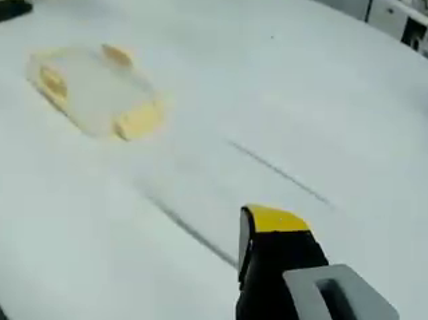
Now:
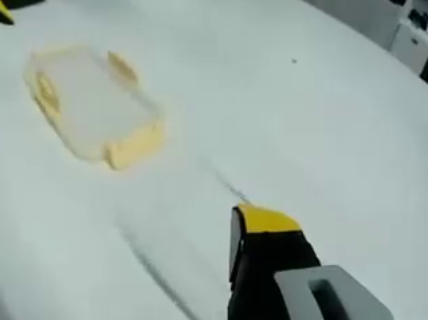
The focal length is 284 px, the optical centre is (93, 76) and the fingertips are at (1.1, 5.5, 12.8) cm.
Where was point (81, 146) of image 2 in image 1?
[90, 125]
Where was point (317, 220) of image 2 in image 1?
[323, 167]
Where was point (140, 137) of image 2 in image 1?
[143, 113]
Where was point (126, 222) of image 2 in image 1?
[144, 184]
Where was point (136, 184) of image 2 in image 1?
[148, 151]
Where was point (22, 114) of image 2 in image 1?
[30, 105]
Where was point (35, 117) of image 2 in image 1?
[41, 106]
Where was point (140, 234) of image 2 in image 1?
[158, 192]
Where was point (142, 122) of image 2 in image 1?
[143, 101]
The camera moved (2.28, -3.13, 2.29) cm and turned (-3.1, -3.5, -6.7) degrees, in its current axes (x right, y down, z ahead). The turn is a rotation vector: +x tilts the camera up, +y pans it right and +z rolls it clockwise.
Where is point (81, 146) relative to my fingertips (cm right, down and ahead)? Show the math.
Same point in image 1: (90, 125)
Lens distortion: small
Corrected for the turn = (90, 125) rotated by (3.1, 3.5, 6.7) degrees = (103, 110)
Parallax in y = 110 − 146 = -36 px
Pixels from centre = 110 − 76 = 34 px
Depth = (focal length × move down − pixels from centre × move ahead) ÷ parallax = (284 × (-3.13) − 34 × 2.29) ÷ (-36) = (-888.92 − 77.86) ÷ (-36) = -966.78 ÷ (-36) = 26.9 cm
Right of the camera ≈ -1.2 cm
Down from the camera ≈ 6.8 cm
From the fingertips = (right, down, depth) − fingertips = (-1.2, 6.8, 26.9) − (1.1, 5.5, 12.8) = (-2.3, 1.3, 14.1) cm
Between the fingers? no
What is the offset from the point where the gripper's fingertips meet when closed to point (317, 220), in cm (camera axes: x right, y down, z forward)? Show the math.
Same point in image 1: (323, 167)
Lens distortion: too large to triangulate
Estimated depth ≈ 18.3 cm
Right of the camera ≈ 21.6 cm
Down from the camera ≈ 13.9 cm
From the fingertips = (right, down, depth) − fingertips = (21.6, 13.9, 18.3) − (1.1, 5.5, 12.8) = (20.5, 8.4, 5.5) cm
Between the fingers? no
